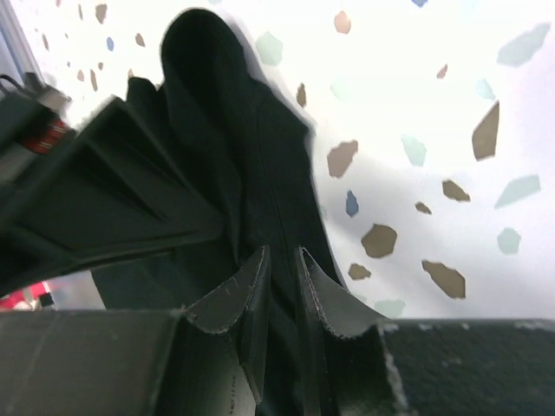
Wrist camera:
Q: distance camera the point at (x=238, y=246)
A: 0.199 m.
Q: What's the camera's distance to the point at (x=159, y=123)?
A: 0.210 m.
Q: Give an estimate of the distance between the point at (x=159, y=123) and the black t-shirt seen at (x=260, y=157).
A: 0.078 m.
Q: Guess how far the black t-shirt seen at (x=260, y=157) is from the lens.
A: 0.176 m.
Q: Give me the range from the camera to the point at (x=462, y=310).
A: 0.134 m.
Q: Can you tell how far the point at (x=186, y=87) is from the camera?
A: 0.183 m.
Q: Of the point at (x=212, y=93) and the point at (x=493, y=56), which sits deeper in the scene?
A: The point at (x=212, y=93).
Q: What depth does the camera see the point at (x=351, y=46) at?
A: 0.138 m.
